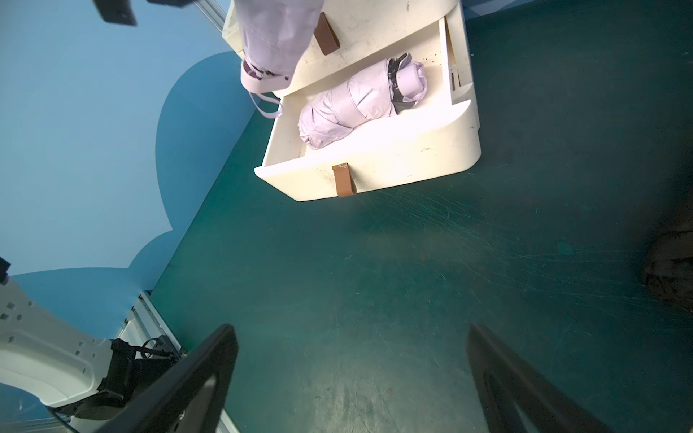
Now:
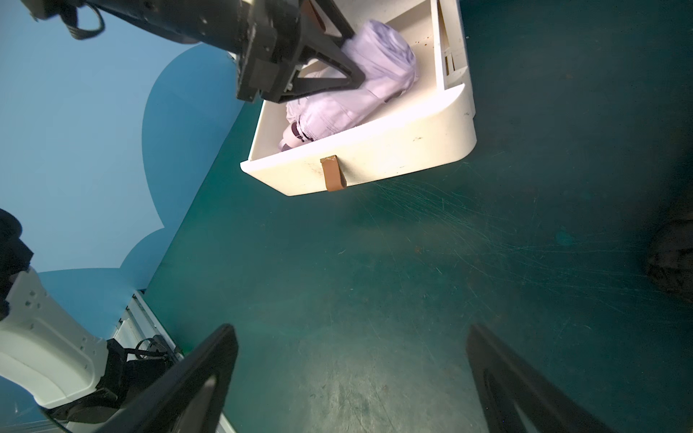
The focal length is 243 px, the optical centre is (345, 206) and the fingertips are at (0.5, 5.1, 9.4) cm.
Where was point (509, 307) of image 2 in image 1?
[512, 313]
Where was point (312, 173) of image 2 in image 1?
[323, 179]
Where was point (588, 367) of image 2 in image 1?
[589, 372]
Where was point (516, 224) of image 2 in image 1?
[519, 233]
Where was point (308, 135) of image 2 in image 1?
[320, 143]
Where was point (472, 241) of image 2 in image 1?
[476, 248]
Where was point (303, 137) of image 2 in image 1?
[315, 145]
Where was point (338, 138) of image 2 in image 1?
[349, 147]
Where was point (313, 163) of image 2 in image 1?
[324, 170]
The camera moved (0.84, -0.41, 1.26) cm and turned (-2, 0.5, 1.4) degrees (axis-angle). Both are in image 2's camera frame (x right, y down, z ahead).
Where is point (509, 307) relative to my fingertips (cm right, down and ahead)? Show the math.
In image 1: (512, 313)
Lens distortion: small
Corrected for the turn = (512, 313) rotated by (2, -0.5, -1.4) degrees = (509, 298)
Parallax in y = 298 − 307 = -9 px, too small to triangulate
Estimated depth ≈ 23.7 cm
Right of the camera ≈ 16.0 cm
Down from the camera ≈ 9.2 cm
Offset = (right, down, depth) − fingertips = (16.0, 9.2, 23.7) − (0.5, 5.1, 9.4) = (15.5, 4.1, 14.3) cm
Between the fingers? no
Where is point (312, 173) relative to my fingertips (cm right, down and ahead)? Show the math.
In image 1: (323, 179)
Lens distortion: small
Corrected for the turn = (323, 179) rotated by (2, -0.5, -1.4) degrees = (320, 171)
Parallax in x = 320 − 312 = 8 px, too small to triangulate
Estimated depth ≈ 28.5 cm
Right of the camera ≈ -4.0 cm
Down from the camera ≈ -3.7 cm
Offset = (right, down, depth) − fingertips = (-4.0, -3.7, 28.5) − (0.5, 5.1, 9.4) = (-4.5, -8.8, 19.1) cm
Between the fingers? no
